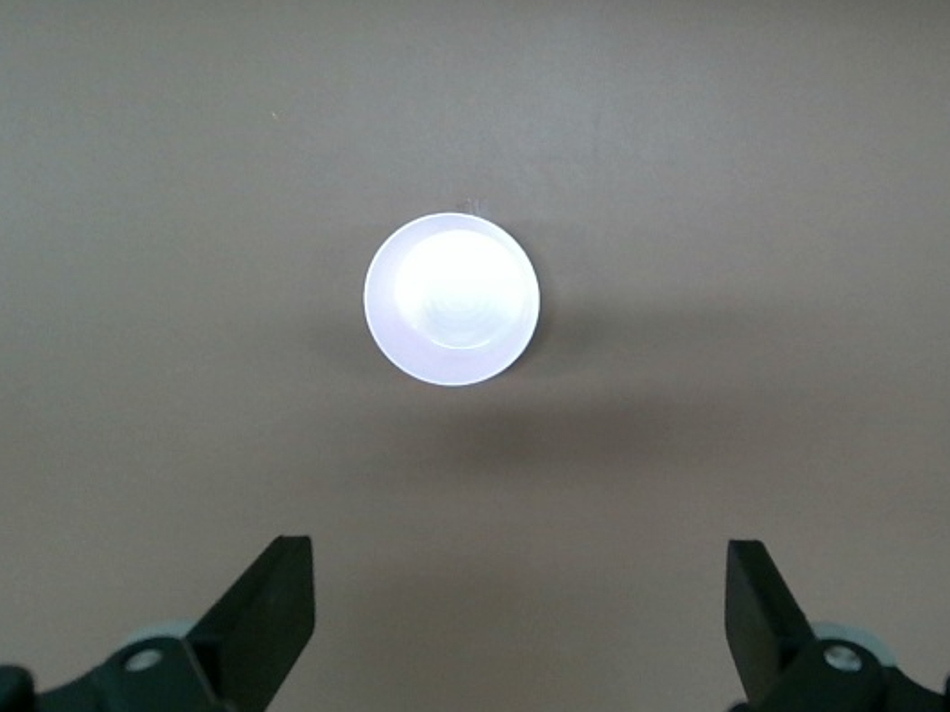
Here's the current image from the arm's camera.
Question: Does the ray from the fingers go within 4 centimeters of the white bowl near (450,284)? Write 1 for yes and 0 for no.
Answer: 0

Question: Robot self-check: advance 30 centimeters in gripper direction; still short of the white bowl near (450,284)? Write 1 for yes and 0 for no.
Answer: 1

